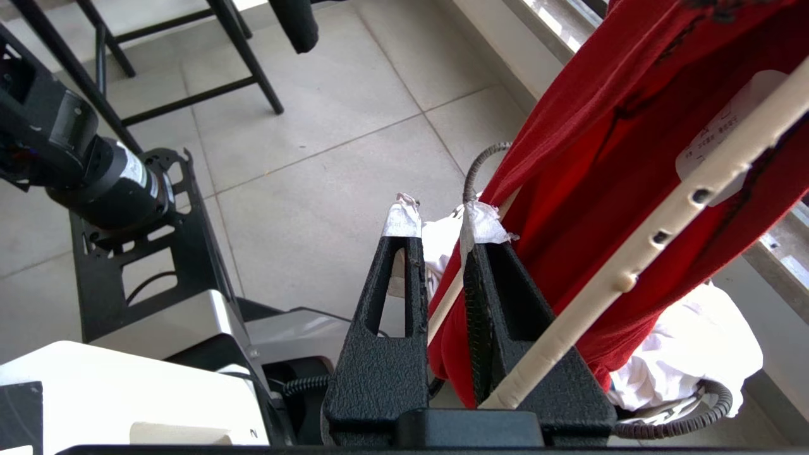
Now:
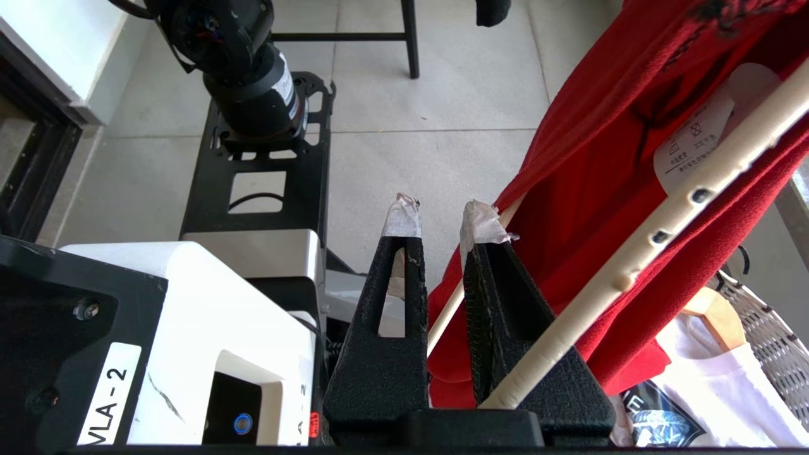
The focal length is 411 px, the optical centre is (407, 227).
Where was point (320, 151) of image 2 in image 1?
[195, 216]
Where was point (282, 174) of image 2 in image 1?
[166, 251]
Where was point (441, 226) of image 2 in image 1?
[355, 237]
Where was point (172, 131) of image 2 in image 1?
[52, 252]
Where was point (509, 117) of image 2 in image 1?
[379, 117]
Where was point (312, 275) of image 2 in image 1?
[228, 330]
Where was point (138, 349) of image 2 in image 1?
[28, 447]
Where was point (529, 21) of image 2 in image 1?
[365, 27]
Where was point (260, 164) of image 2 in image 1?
[141, 250]
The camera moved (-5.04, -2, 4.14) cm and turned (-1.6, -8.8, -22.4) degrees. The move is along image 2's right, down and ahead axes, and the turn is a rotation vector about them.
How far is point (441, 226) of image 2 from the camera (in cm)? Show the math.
Same point in image 1: (355, 237)
Lens distortion: small
Without the rotation = (355, 237) rotated by (1.6, 8.8, 22.4) degrees = (419, 217)
Shift in x = 419 − 441 = -22 px
Pixels from centre = 419 − 407 = 12 px
Depth = (focal length × move right − pixels from centre × move ahead) ÷ shift = (411 × (-5.04) − 12 × 4.14) ÷ (-22) = (-2071.44 − 49.68) ÷ (-22) = -2121.12 ÷ (-22) = 96.4 cm
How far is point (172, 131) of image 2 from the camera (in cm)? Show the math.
Same point in image 1: (52, 252)
Lens distortion: small
Without the rotation = (52, 252) rotated by (1.6, 8.8, 22.4) degrees = (165, 127)
Shift in x = 165 − 172 = -7 px, too small to triangulate
Depth ≈ 115.7 cm
